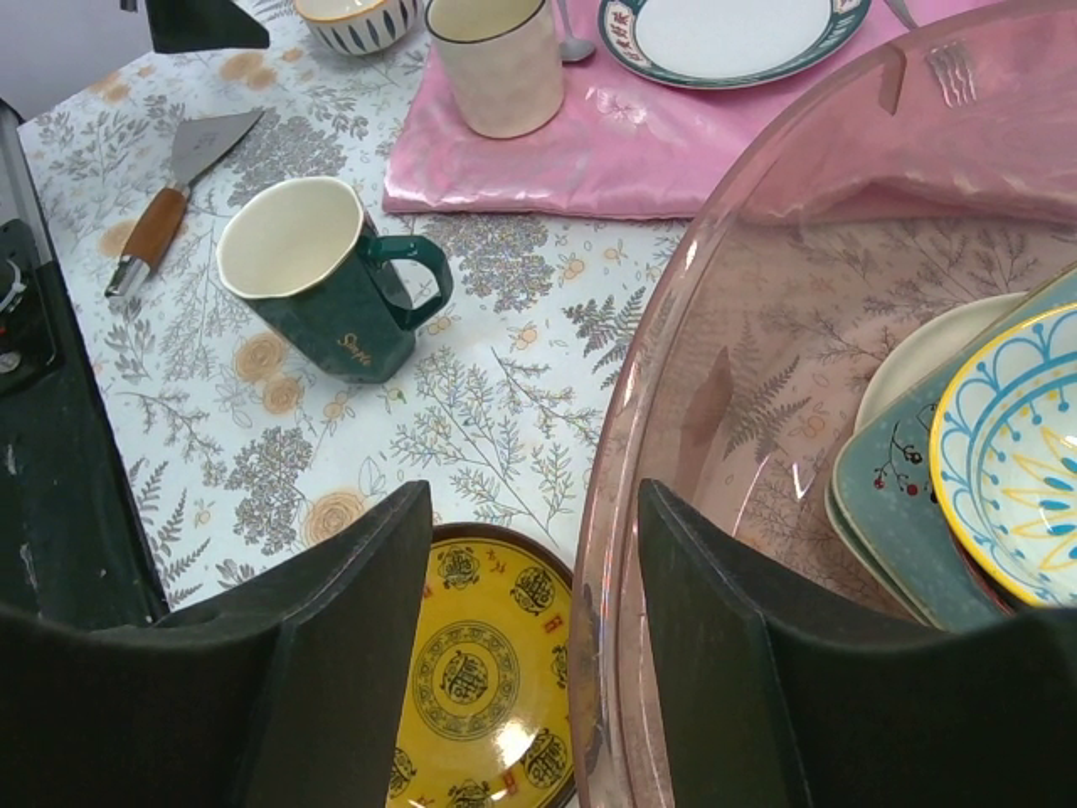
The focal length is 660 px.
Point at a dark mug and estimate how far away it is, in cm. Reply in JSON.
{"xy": [300, 253], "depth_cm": 34.9}
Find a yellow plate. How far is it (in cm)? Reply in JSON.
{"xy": [483, 722], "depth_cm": 31.2}
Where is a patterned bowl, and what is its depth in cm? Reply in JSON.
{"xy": [1003, 445], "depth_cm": 24.4}
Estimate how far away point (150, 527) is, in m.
0.413
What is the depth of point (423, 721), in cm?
31.8
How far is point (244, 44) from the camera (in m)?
0.494
